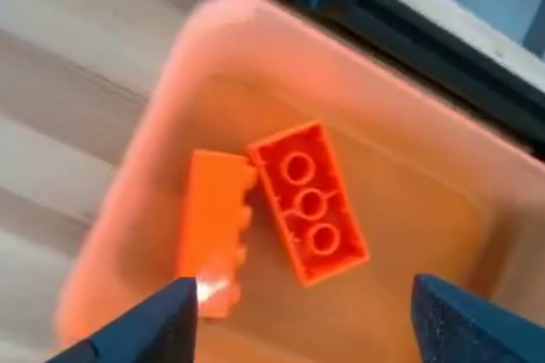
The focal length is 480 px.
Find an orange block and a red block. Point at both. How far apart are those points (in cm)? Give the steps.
Orange block: at (216, 214), depth ≈ 18.7 cm
Red block: at (292, 157), depth ≈ 20.1 cm
Gap across the image ≈ 3.8 cm
Depth gap = 20.1 - 18.7 = 1.4 cm
Total distance = sqrt(gap across the image^2 + depth gap^2) = sqrt(3.8^2 + 1.4^2) = 4.0 cm
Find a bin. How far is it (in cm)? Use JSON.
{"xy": [473, 217], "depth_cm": 24.9}
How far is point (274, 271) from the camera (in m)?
0.229
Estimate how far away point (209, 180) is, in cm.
18.5
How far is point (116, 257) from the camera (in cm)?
21.1
